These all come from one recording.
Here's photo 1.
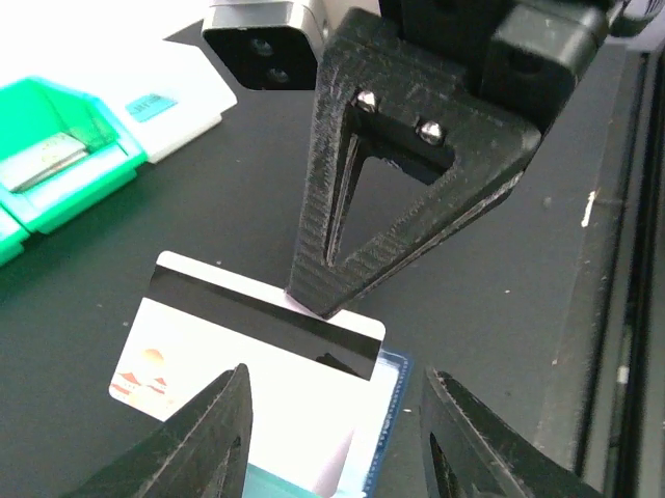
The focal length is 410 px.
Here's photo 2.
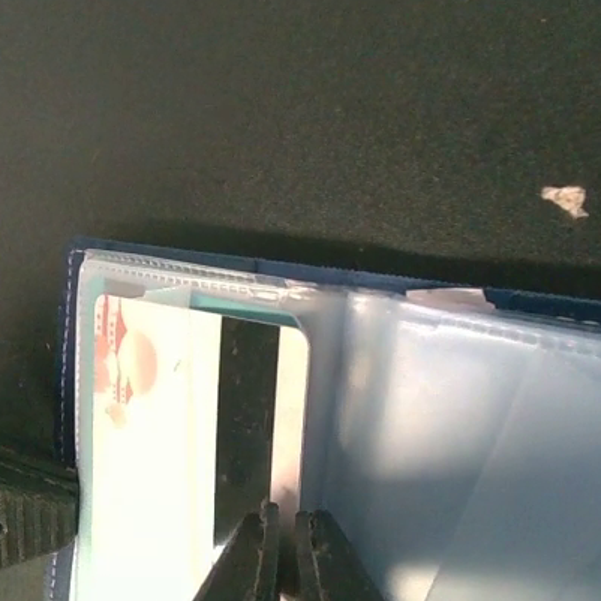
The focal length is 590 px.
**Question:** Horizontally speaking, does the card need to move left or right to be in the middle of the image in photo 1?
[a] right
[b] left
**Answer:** [a]

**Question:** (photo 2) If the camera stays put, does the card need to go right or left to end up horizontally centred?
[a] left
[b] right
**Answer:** [b]

